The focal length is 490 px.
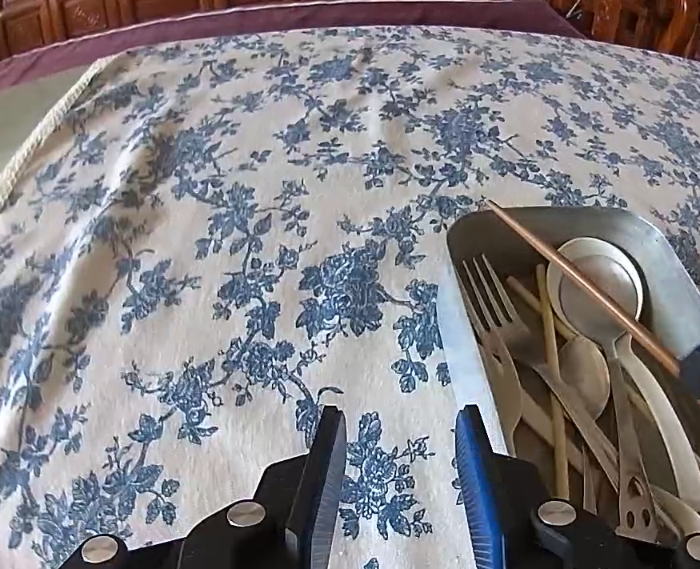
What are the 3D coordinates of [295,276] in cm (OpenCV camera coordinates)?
(-3.1, -0.5, 28.1)

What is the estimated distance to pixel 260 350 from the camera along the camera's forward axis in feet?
0.814

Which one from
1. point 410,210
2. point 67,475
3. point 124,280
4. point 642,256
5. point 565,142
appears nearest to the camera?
point 67,475

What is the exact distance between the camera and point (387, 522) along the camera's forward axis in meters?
0.185

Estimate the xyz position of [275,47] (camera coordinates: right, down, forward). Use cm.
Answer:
(-9.4, -28.2, 53.6)

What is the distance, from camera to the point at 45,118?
0.451 m

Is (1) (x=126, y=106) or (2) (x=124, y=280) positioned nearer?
(2) (x=124, y=280)

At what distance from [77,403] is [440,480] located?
0.187 metres

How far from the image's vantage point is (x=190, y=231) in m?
0.313

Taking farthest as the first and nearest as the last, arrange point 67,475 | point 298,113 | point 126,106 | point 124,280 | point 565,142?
point 126,106
point 298,113
point 565,142
point 124,280
point 67,475

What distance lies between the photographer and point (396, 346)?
0.806 feet

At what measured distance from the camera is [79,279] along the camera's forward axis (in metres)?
0.278

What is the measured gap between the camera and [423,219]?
0.311 metres

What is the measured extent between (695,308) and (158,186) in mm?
357

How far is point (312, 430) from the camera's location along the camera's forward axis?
214 mm

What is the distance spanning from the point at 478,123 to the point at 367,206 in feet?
0.497

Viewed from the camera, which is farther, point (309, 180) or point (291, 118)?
point (291, 118)

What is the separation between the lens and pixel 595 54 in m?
0.548

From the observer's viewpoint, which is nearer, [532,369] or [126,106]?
[532,369]

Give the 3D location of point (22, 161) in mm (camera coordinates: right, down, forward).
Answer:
(-323, -120, 393)

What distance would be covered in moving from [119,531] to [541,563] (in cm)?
18.9

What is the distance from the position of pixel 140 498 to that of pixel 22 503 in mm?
70

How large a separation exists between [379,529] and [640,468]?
4.52 inches
